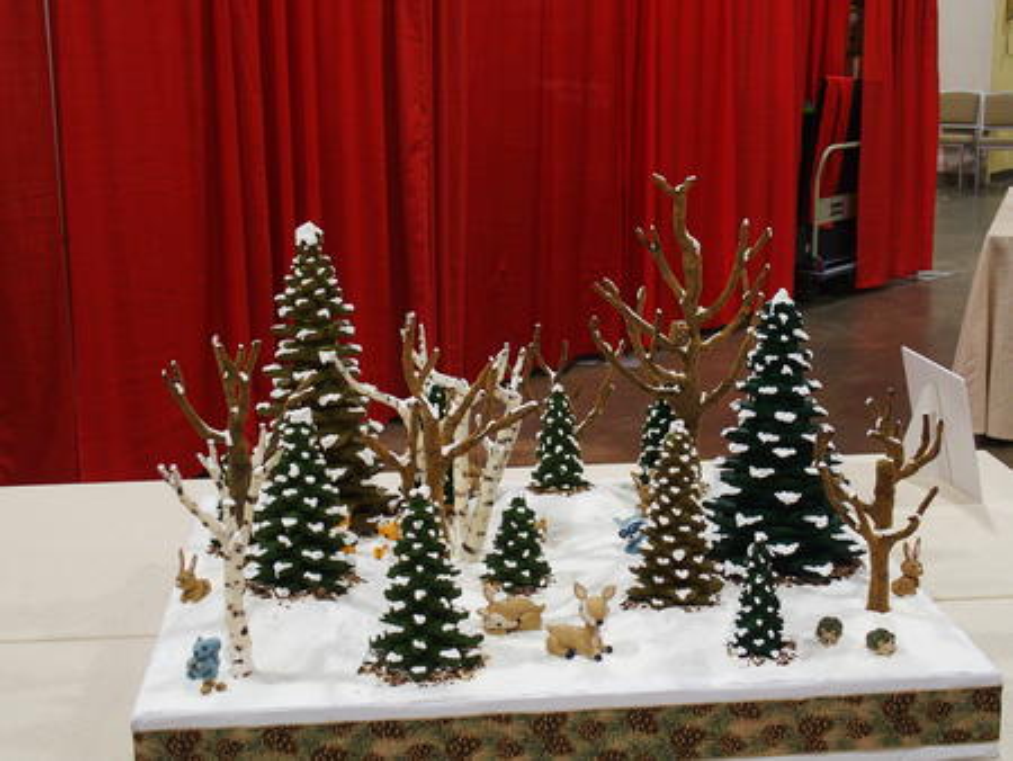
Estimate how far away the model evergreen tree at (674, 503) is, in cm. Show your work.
Edges: (681, 421), (642, 607)
Physical size ≈ 23.2 cm
Apparent size = sqrt((681 - 642)^2 + (607 - 421)^2) = 190 px
Focal length ≈ 1460 px
Distance = focal length * physical size / apparent size = 1460 * 23.2 / 190 = 178.3 cm
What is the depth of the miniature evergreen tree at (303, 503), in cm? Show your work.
Edges: (303, 407), (303, 598)
Physical size ≈ 23.8 cm
Apparent size = 598 - 407 = 191 px
Distance = focal length * physical size / apparent size = 1460 * 23.8 / 191 = 181.9 cm
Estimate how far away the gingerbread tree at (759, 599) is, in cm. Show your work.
Edges: (757, 535), (773, 661)
Physical size ≈ 14.0 cm
Apparent size = sqrt((773 - 757)^2 + (661 - 535)^2) = 127 px
Distance = focal length * physical size / apparent size = 1460 * 14.0 / 127 = 160.9 cm
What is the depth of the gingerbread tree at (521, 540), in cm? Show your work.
Edges: (517, 495), (517, 595)
Physical size ≈ 12.4 cm
Apparent size = 595 - 495 = 100 px
Distance = focal length * physical size / apparent size = 1460 * 12.4 / 100 = 181.0 cm
